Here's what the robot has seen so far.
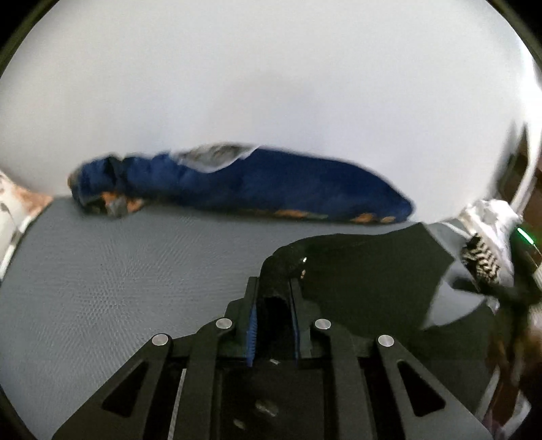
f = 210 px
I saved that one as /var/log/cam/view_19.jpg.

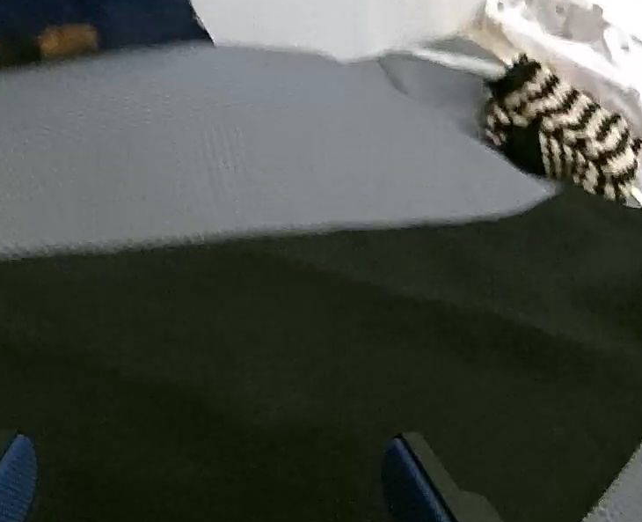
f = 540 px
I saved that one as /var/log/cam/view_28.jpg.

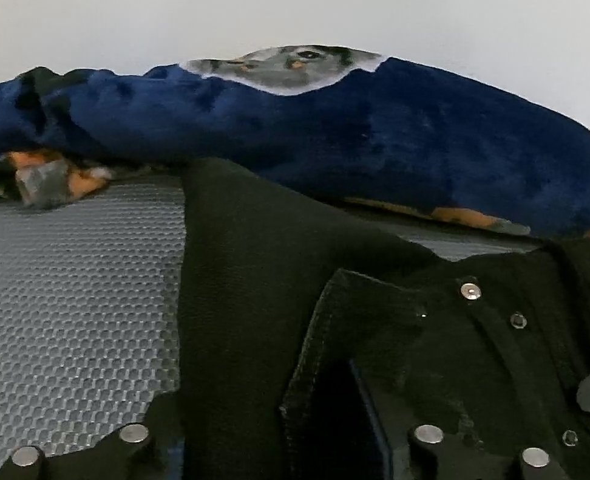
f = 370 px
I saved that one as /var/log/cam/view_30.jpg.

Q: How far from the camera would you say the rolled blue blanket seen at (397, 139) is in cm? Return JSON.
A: {"estimate_cm": 23}
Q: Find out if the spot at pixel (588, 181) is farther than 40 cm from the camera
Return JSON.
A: {"estimate": false}
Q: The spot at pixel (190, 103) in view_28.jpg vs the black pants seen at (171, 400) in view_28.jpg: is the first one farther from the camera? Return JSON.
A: {"estimate": true}
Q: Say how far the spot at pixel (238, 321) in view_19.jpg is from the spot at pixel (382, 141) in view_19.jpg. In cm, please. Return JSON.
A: {"estimate_cm": 56}
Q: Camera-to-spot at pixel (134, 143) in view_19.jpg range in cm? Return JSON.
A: {"estimate_cm": 34}
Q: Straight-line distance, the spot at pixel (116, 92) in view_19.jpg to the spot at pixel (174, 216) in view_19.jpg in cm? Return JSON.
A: {"estimate_cm": 28}
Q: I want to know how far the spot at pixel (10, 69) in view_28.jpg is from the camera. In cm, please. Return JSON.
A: {"estimate_cm": 40}
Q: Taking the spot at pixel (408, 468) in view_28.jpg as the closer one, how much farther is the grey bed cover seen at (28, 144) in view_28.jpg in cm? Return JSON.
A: {"estimate_cm": 21}
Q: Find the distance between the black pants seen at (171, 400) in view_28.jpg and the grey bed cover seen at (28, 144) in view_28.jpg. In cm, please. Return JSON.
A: {"estimate_cm": 23}
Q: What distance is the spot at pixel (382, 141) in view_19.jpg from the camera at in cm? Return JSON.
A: {"estimate_cm": 46}
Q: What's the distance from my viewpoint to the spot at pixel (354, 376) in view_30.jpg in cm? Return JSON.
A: {"estimate_cm": 10}
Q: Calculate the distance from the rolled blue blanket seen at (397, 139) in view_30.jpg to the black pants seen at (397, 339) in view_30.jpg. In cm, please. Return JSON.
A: {"estimate_cm": 14}
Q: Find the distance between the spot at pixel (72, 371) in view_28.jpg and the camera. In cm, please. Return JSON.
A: {"estimate_cm": 18}
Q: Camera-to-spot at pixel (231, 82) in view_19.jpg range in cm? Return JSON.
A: {"estimate_cm": 32}
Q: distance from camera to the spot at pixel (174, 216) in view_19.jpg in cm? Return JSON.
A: {"estimate_cm": 33}
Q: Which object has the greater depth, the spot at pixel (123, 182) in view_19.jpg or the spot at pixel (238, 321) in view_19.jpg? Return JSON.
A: {"estimate": "spot at pixel (123, 182) in view_19.jpg"}
